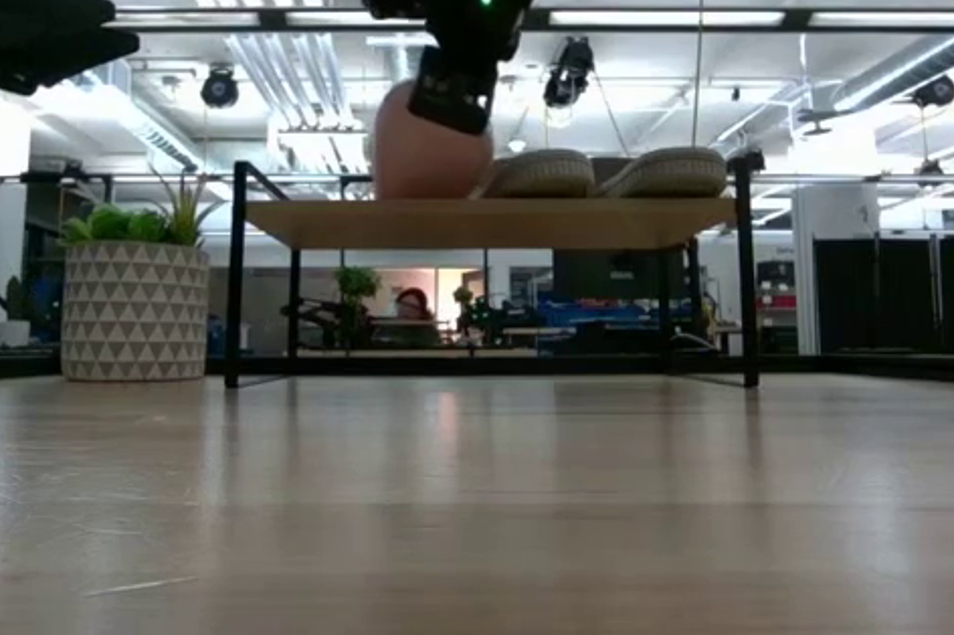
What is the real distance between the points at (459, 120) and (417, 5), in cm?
8.3
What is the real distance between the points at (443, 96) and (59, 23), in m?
0.23
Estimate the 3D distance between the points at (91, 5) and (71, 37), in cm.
8.3
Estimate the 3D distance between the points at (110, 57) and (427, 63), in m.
0.22
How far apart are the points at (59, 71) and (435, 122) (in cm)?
26.2
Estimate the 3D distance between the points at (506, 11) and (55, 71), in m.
0.31
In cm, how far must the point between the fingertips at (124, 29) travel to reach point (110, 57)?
3.9
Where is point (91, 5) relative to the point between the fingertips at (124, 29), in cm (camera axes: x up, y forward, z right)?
-0.1, -4.1, 0.0
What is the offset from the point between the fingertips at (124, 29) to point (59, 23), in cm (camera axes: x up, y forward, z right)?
-1.4, -4.8, -1.5
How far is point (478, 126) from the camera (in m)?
0.44
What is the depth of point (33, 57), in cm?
45.3
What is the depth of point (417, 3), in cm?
44.2
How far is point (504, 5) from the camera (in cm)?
43.7
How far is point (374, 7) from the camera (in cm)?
44.2
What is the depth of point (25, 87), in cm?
47.5
